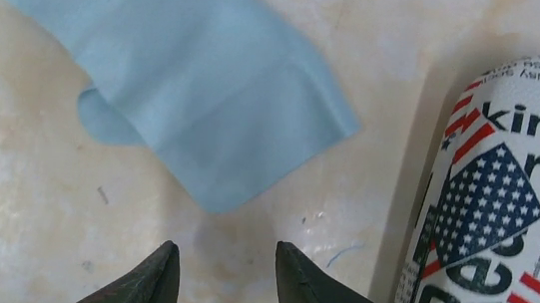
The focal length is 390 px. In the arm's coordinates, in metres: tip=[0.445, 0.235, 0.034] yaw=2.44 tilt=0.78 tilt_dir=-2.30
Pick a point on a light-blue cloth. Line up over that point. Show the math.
Light-blue cloth: at (205, 78)
Going straight down, the gripper lands at: (229, 240)
Offset right in the picture ~ -0.009 m
Offset up in the picture ~ 0.063 m
Picture right, in the arm's axes = (cos(yaw), sin(yaw)) = (cos(2.44), sin(2.44)) = (-0.764, 0.645)
Picture up, in the arm's axes = (-sin(yaw), cos(yaw)) = (-0.645, -0.764)
Move = offset right * picture right + offset up * picture up = -0.009 * (-0.764, 0.645) + 0.063 * (-0.645, -0.764) = (-0.034, -0.054) m
Goal = tip + move = (0.445, 0.235) + (-0.034, -0.054) = (0.411, 0.181) m
Distance to move = sqrt((-0.034)**2 + (-0.054)**2) = 0.064 m
Lined up before the move (within 0.02 m)? 0.064 >= 0.02, so no
